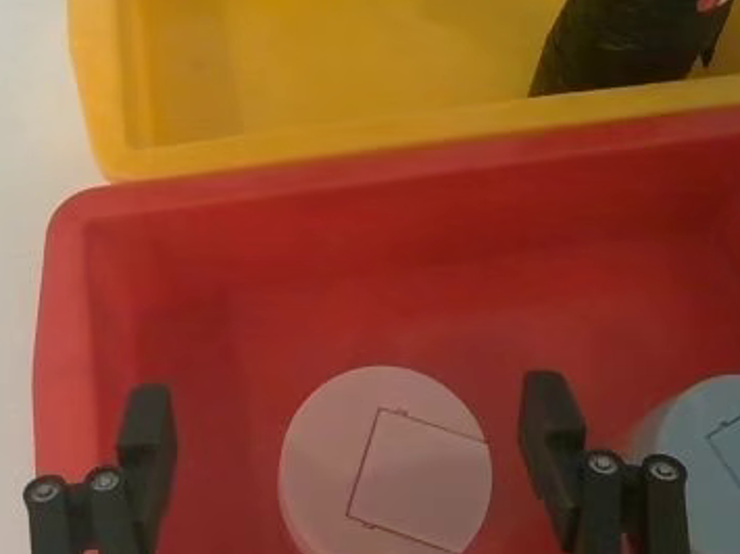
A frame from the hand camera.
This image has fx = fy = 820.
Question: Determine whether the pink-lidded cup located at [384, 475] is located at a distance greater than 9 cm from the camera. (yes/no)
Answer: Yes.

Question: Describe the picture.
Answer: A gripper with two black fingers is above a red bin holding a pale pink round object and a blue-grey round object, with a yellow bin containing a dark object beside it.

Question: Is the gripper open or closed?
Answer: The gripper is open.

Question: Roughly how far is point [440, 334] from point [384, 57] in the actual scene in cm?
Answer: 12.1 cm.

